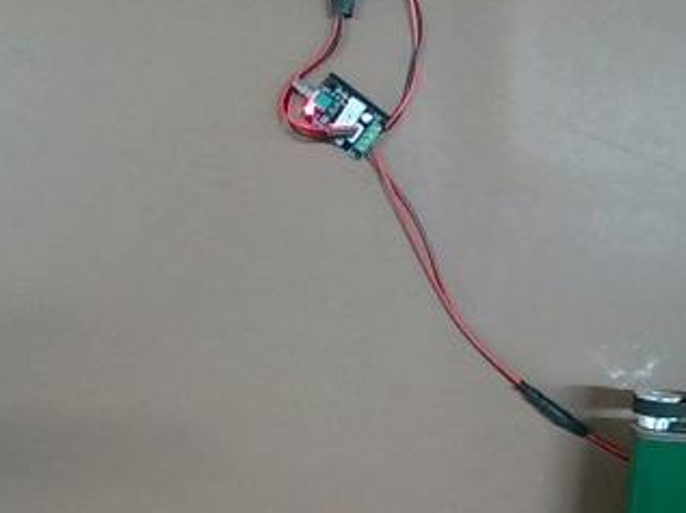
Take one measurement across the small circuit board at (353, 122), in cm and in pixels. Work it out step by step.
Real span: about 4.8 cm
Opposite edges: (316, 93), (374, 139)
Span in the image = sqrt((374 - 316)^2 + (139 - 93)^2) = 74 px
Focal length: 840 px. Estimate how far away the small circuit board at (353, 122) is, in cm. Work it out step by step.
Depth = focal length * real span / span in the image = 840 * 4.8 / 74 = 54.5 cm
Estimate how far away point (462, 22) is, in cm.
54.6
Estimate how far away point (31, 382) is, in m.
0.576
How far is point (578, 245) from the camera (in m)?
0.568
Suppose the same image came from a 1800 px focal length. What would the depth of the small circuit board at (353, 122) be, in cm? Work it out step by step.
Depth = focal length * real span / span in the image = 1800 * 4.8 / 74 = 116.8 cm
